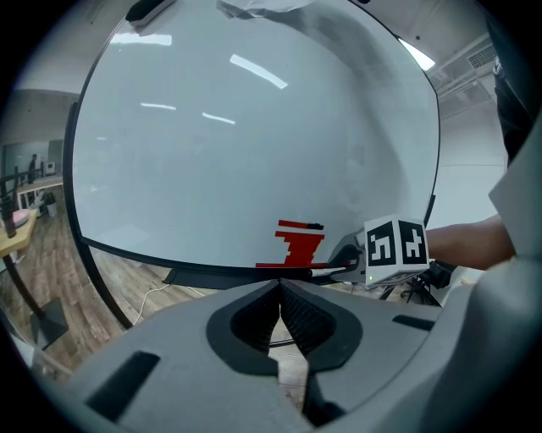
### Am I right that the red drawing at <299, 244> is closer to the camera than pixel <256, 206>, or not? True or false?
False

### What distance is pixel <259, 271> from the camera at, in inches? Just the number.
9.6

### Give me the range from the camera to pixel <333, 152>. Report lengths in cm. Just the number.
19.9

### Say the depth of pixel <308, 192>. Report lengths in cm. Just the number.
21.4

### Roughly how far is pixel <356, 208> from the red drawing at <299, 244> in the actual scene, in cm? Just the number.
14.9

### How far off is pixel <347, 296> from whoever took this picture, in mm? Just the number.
67

